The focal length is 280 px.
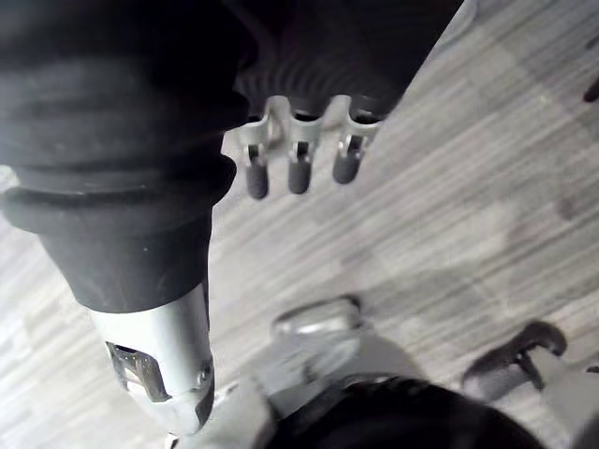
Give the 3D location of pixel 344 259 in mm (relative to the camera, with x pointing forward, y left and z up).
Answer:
(633, -120, -61)

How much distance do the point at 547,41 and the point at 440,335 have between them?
645 mm

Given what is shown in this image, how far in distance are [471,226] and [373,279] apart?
0.220m

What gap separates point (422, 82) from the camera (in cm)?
64.3

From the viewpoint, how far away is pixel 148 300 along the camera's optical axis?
0.232 feet

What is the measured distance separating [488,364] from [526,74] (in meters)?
0.583

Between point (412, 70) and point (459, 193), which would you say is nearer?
point (412, 70)

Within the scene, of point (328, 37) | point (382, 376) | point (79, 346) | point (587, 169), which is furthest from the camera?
point (79, 346)

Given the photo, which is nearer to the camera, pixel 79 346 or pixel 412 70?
pixel 412 70

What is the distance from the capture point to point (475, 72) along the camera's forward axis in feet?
2.007

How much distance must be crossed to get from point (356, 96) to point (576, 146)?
691 millimetres

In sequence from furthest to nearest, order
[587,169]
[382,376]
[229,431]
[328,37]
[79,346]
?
[79,346] > [587,169] > [382,376] > [229,431] > [328,37]

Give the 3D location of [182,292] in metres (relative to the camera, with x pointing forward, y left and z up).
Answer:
(0.075, 0.029, -0.016)

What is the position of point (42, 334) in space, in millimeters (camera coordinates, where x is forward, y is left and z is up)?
(830, 734, -303)

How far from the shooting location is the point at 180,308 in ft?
0.252

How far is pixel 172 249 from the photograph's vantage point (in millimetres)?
66

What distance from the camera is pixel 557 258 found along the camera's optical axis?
0.525 metres

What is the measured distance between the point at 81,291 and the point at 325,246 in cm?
59.4

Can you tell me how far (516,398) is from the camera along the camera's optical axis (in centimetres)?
51.8

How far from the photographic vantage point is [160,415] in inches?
3.68

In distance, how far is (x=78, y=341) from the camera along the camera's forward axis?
0.787 m

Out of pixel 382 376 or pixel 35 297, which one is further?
pixel 35 297

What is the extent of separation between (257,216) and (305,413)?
0.555 m
